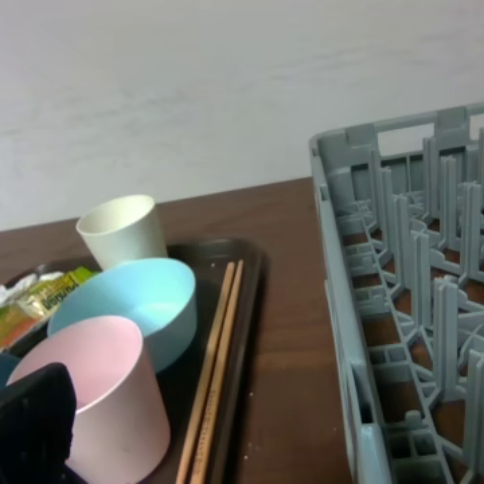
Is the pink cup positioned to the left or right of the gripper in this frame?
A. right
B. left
B
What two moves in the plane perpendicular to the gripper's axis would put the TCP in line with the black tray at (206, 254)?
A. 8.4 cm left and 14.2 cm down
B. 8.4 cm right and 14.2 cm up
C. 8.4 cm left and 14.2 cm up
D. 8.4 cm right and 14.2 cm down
A
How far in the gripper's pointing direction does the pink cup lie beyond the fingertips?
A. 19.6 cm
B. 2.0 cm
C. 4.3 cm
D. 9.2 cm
D
